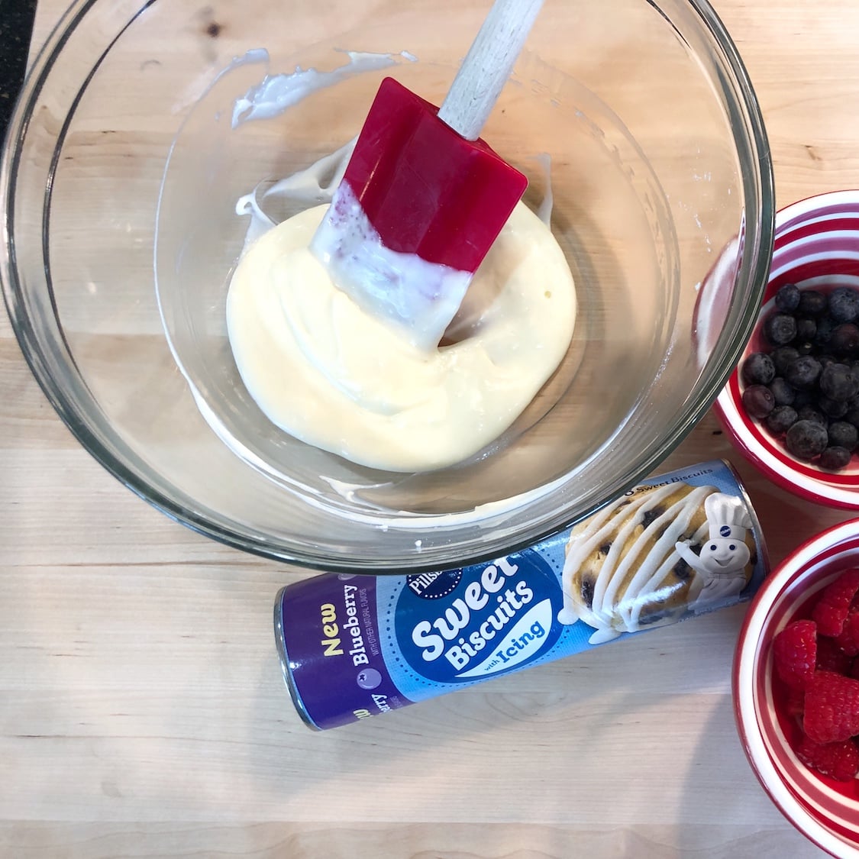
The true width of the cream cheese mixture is 123 millimeters.
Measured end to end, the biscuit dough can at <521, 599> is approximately 185 millimeters.
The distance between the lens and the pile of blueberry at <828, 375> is 413 millimeters.
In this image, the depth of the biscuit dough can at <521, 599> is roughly 404 millimeters.
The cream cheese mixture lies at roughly 389 millimeters from the camera.
